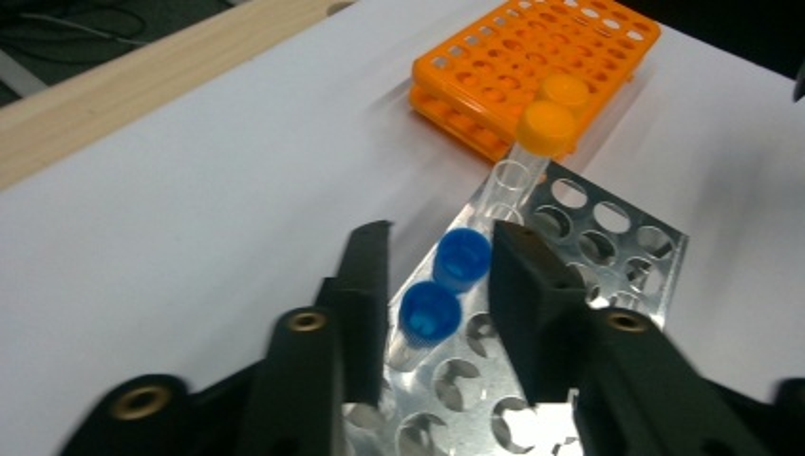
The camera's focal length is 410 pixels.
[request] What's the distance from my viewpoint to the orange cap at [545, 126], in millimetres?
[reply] Along the camera's viewing axis, the orange cap at [545, 126] is 155 mm out.
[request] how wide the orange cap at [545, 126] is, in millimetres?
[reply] A gripper closing on the orange cap at [545, 126] needs an opening of about 20 mm.
